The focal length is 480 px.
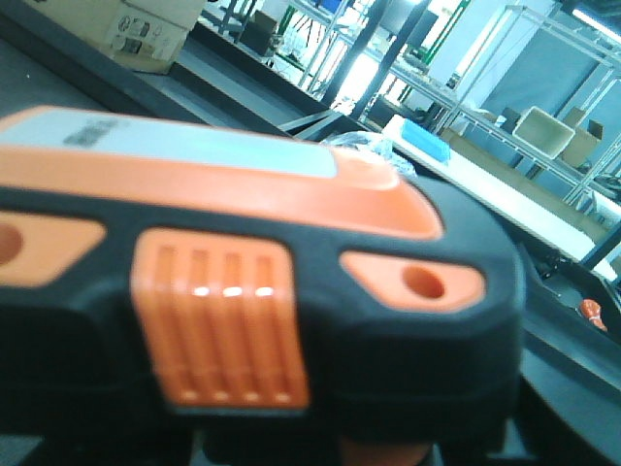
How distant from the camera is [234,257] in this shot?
6.4cm

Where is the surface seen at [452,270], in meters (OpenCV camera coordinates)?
(0.020, 0.007, 0.066)

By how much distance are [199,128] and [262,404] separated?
0.187 ft

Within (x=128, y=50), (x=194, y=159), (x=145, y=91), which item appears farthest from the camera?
(x=128, y=50)

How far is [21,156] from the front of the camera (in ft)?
0.24

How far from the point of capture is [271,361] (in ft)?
0.20

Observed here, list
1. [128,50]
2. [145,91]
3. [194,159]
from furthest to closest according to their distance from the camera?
[128,50] > [145,91] > [194,159]

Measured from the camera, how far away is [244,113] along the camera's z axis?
1020 millimetres

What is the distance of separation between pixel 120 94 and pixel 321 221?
0.80m

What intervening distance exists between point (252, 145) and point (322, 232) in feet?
0.10

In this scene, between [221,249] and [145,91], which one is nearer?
[221,249]

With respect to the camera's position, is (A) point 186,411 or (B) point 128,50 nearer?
(A) point 186,411

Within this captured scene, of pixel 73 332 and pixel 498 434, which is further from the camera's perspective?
pixel 498 434

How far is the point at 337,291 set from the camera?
6.1cm

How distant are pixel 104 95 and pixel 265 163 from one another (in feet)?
2.64

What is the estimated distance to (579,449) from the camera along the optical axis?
0.07 meters

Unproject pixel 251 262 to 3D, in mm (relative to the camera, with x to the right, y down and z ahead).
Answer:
(-8, 6, 63)

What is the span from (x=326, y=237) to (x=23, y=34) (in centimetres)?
91.1

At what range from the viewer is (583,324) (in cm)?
98.1

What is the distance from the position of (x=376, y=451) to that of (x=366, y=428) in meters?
0.01

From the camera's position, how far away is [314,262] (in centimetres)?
6.4

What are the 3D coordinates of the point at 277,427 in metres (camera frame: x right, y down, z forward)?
(-0.004, 0.030, 0.068)

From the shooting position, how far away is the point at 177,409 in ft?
0.21
